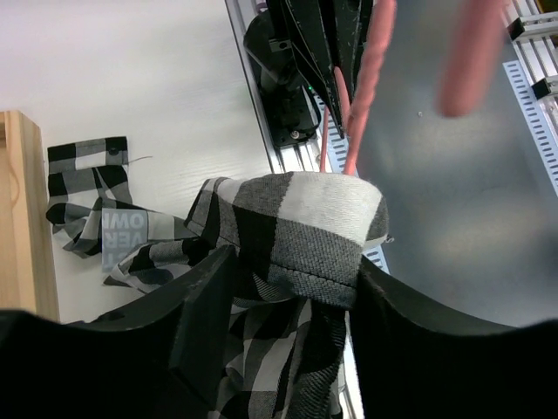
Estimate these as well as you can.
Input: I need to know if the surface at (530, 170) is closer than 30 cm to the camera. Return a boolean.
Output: false
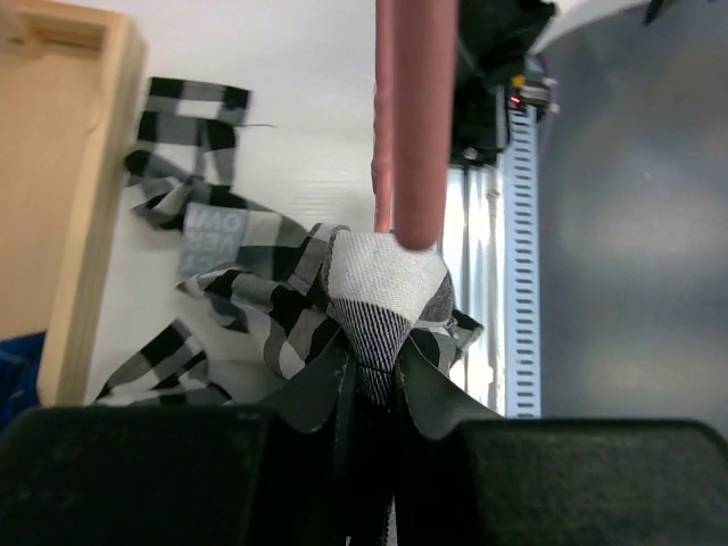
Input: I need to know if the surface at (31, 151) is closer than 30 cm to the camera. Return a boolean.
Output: false
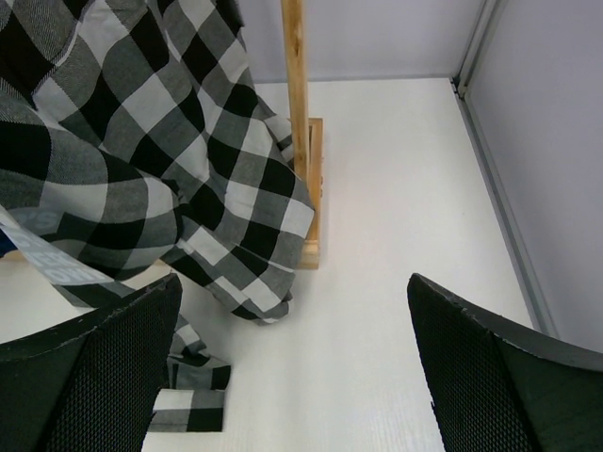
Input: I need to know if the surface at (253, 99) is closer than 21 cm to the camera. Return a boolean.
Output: false
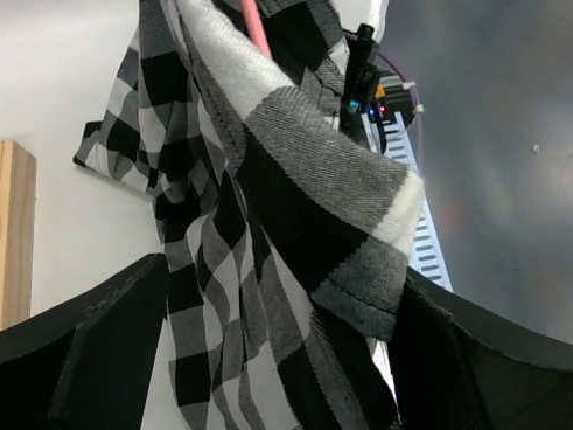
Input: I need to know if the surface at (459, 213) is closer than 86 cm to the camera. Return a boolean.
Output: true
